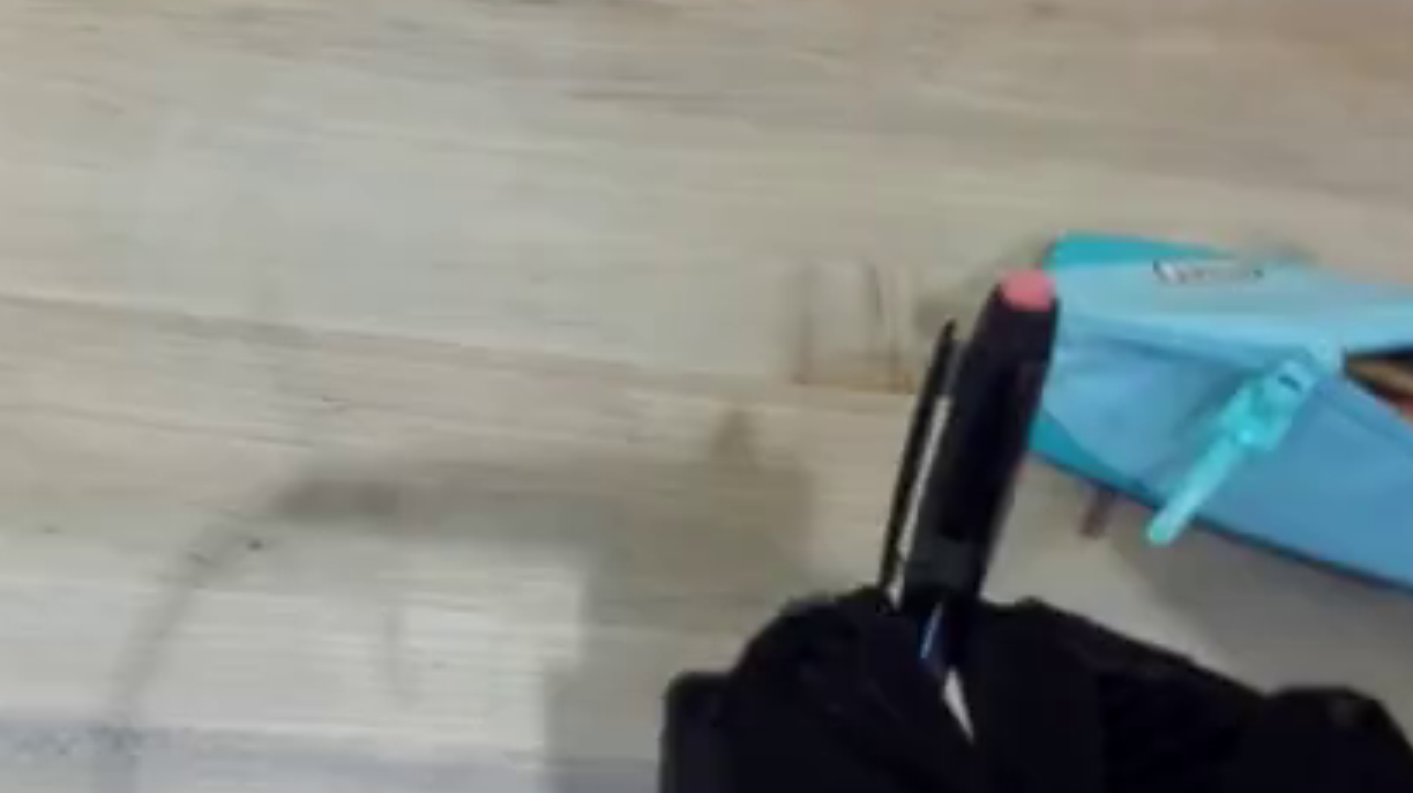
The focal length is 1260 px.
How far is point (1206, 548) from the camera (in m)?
0.456
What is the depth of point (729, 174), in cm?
44.4
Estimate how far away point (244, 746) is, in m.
0.427
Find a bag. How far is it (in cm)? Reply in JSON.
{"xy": [1397, 479], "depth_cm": 37.7}
